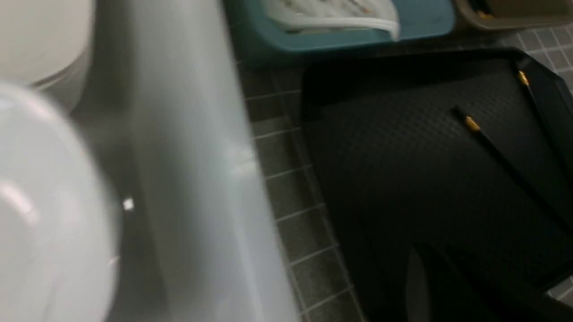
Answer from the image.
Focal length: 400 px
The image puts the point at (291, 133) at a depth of 15 inches.
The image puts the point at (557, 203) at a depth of 19 inches.
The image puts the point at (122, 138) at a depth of 13 inches.
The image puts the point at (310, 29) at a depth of 14 inches.
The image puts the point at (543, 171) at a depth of 20 inches.
